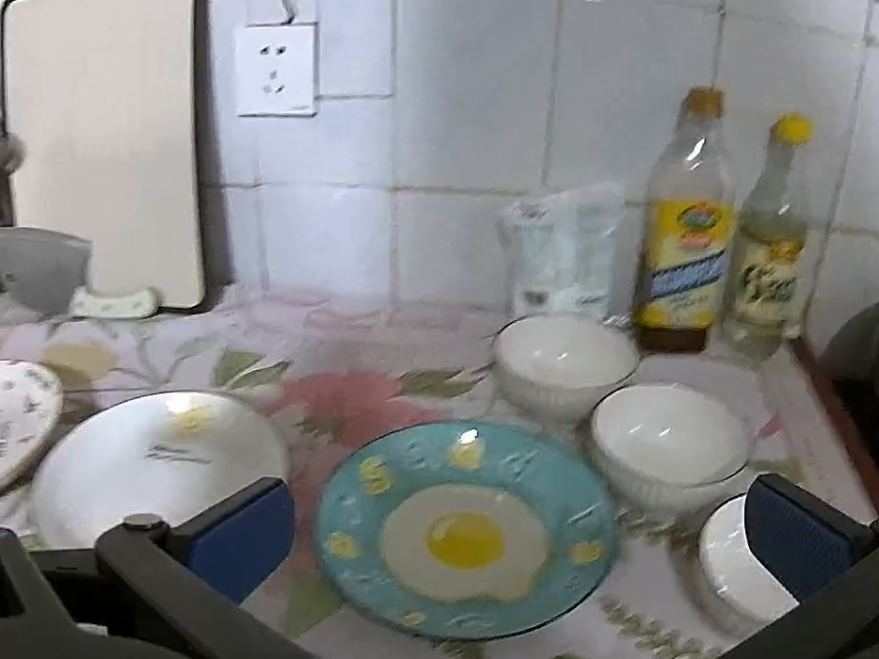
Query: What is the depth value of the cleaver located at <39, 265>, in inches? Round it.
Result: 27
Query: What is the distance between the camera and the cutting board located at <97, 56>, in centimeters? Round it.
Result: 61
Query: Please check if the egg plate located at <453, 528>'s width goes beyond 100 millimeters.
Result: Yep.
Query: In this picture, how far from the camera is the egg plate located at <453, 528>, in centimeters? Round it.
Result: 48
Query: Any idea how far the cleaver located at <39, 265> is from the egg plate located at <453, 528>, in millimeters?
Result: 593
